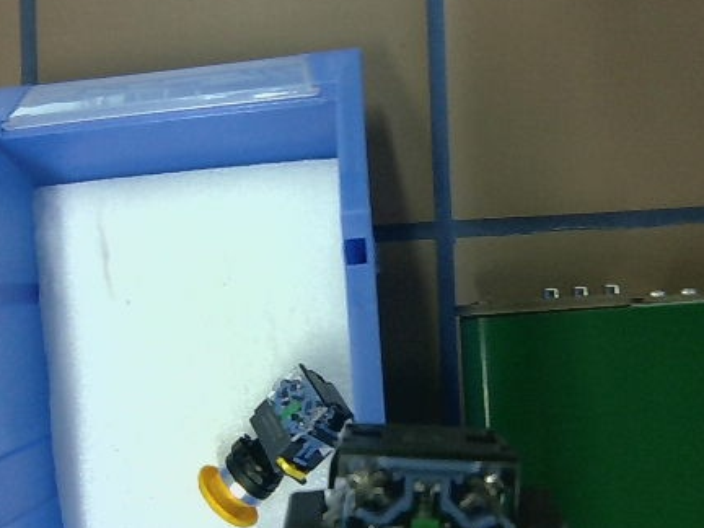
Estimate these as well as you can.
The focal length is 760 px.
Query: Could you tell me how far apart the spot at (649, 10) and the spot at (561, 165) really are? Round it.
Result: Approximately 0.10 meters
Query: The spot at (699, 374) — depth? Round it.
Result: Approximately 0.35 meters
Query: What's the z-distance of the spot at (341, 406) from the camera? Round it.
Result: Approximately 0.38 meters
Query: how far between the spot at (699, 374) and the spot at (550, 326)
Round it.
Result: Approximately 0.07 meters
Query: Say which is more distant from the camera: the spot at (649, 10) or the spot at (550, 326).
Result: The spot at (649, 10)
